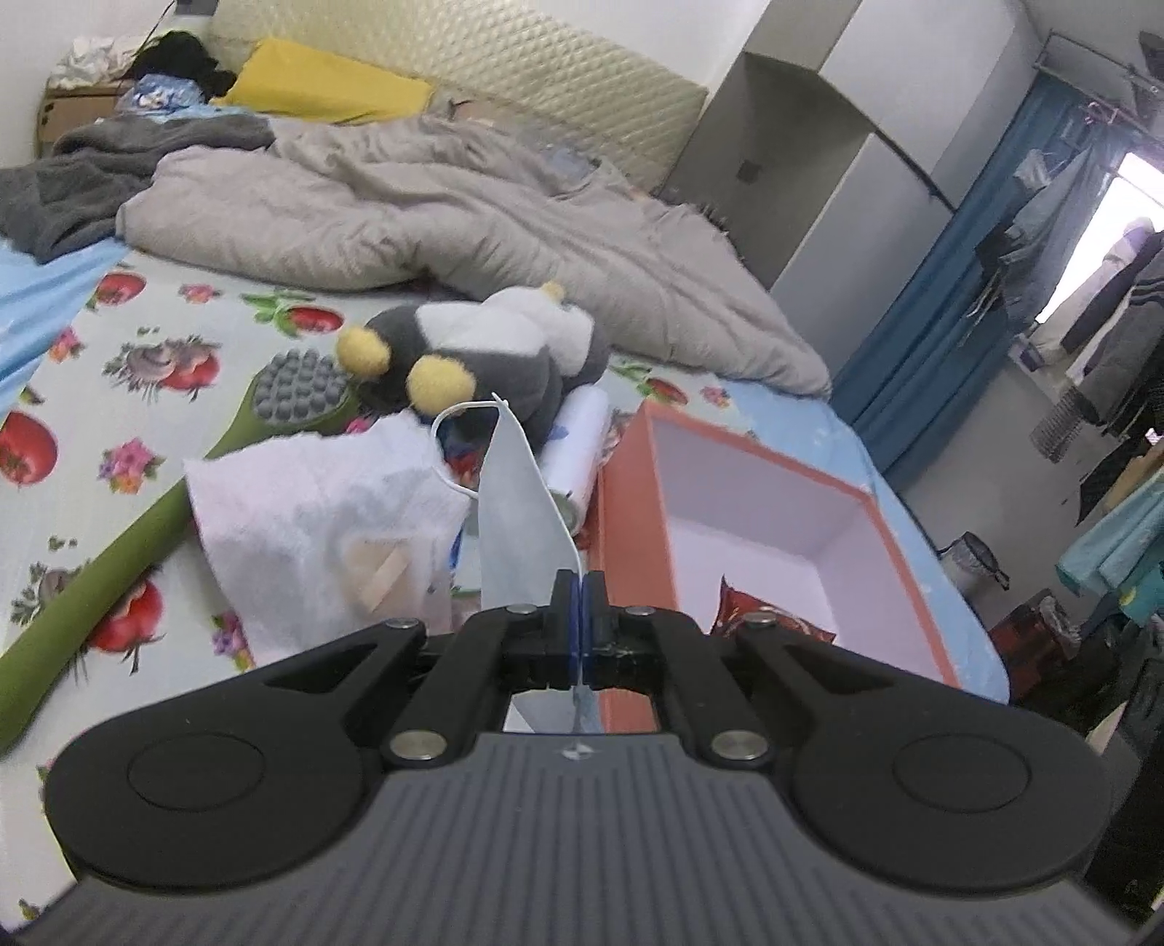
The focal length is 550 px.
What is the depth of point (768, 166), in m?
1.973
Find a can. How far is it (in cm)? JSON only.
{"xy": [579, 452], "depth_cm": 50.0}
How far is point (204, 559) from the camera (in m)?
0.306
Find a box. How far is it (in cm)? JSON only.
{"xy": [625, 525], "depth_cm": 42.5}
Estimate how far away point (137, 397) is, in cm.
35.9
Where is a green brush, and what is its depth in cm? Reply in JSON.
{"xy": [117, 554], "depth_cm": 24.9}
